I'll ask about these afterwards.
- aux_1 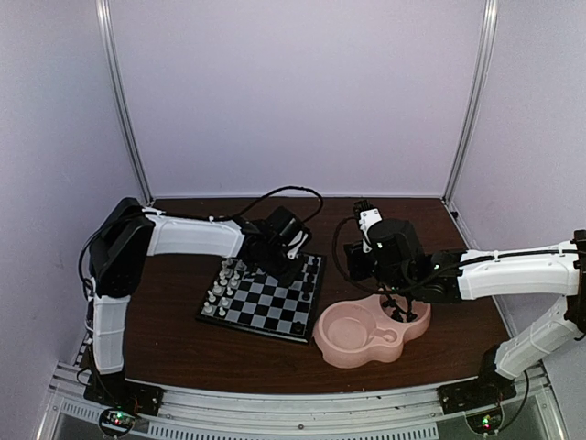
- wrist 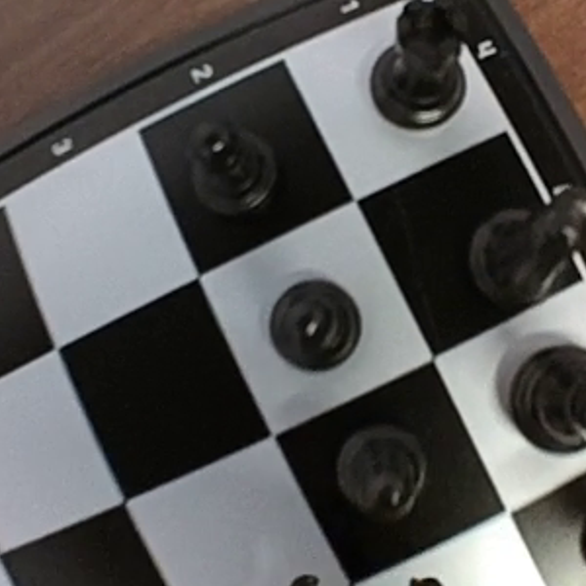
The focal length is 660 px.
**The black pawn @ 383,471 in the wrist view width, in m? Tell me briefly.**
Just about 0.015 m.

